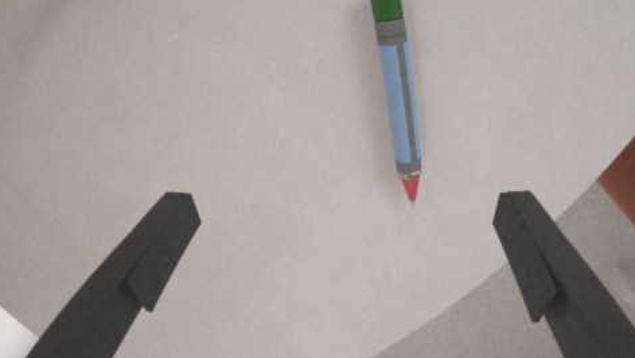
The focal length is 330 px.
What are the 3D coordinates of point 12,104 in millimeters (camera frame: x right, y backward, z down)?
(-284, -208, -62)

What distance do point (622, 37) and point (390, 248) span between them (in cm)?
21.7

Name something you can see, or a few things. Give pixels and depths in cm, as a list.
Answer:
- marker [398,88]: 15.4 cm

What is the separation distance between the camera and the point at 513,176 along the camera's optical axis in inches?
7.40

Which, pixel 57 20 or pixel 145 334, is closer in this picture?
pixel 57 20

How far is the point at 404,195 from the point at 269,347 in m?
0.26

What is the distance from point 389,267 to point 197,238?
15.5cm

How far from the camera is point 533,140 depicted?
0.17m

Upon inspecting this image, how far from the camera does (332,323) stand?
0.30 m

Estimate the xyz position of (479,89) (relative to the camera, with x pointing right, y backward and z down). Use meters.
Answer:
(0.088, -0.161, -0.049)

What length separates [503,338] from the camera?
1.90 meters

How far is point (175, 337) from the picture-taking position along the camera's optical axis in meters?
0.37

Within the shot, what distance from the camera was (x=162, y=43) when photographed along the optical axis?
16.9 centimetres

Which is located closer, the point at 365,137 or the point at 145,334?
the point at 365,137

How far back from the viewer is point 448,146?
183mm

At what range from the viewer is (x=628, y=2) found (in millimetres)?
110

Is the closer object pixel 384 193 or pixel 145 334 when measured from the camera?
pixel 384 193

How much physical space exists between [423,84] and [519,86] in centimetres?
5.8
